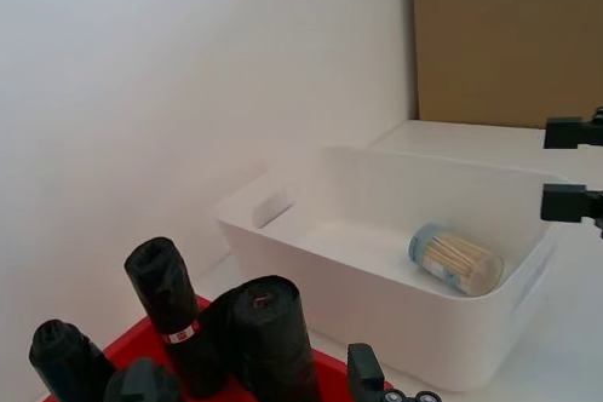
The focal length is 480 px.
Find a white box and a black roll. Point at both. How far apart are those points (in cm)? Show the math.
White box: pixel (329, 219), depth: about 63.6 cm
Black roll: pixel (72, 365), depth: about 32.0 cm
Gap in the image plane: about 25.5 cm
Depth gap = 63.6 - 32.0 = 31.6 cm
Distance = sqrt(gap in the image plane^2 + depth gap^2) = sqrt(25.5^2 + 31.6^2) = 40.6 cm
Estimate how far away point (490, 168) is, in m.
0.46
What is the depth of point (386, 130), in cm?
88.6
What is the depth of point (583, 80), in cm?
69.4
